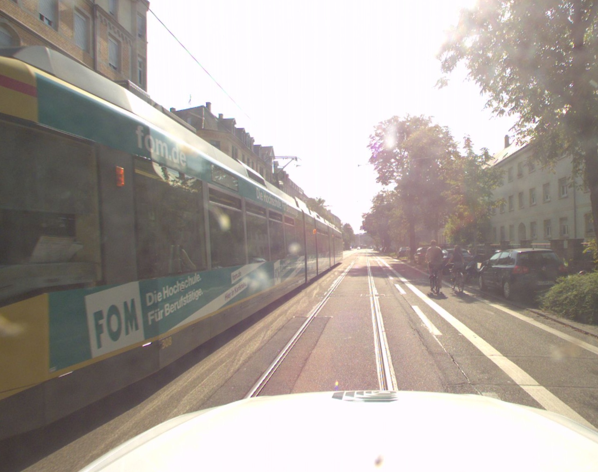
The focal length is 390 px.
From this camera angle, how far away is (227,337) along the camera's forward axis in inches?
280

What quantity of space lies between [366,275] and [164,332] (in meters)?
17.7

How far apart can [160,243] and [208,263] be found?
125cm

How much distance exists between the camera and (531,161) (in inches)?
418

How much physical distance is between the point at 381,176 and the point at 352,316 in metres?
32.0

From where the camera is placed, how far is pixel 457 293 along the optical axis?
1288 centimetres

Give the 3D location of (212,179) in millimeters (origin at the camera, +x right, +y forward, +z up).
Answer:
(-1243, 6146, 822)

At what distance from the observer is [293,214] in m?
12.7

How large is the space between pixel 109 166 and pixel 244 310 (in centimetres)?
396

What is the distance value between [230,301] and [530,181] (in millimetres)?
35121

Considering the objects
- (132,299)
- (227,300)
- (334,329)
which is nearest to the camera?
(132,299)

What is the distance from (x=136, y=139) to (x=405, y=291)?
35.7ft

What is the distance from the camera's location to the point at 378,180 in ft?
133

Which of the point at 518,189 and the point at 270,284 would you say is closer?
the point at 270,284

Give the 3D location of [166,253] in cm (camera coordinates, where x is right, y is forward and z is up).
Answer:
(-149, 481, -20)

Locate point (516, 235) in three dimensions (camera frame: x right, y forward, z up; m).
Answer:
(21.84, 36.71, 0.05)

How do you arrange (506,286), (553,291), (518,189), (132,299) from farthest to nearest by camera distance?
1. (518,189)
2. (506,286)
3. (553,291)
4. (132,299)

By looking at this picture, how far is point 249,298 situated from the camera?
764 cm

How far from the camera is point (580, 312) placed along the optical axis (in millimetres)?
7405

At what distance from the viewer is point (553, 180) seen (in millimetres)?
28846

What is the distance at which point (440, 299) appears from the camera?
11.4 metres

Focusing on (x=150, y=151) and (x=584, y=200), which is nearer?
(x=150, y=151)

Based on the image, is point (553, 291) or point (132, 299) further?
point (553, 291)
